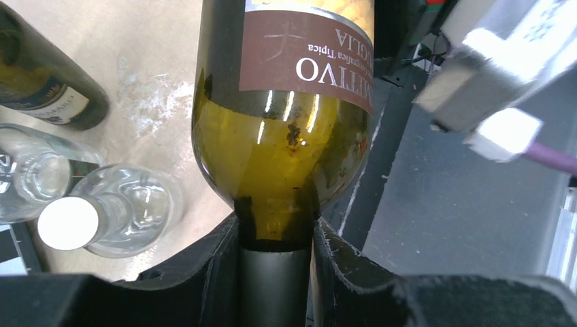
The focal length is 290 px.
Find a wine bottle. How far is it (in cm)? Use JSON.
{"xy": [283, 100], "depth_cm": 9.0}
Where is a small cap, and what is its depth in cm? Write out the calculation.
Location: (69, 216)
Edge pixels: (68, 197), (68, 249)
Span in the image = 249 − 197 = 52 px
Real span ≈ 3.2 cm
Distance from the camera = focal length × real span ÷ span in the image = 290 × 3.2 ÷ 52 = 17.8 cm
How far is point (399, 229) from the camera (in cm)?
49.7
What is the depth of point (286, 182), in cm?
9.8
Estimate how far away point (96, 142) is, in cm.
39.5
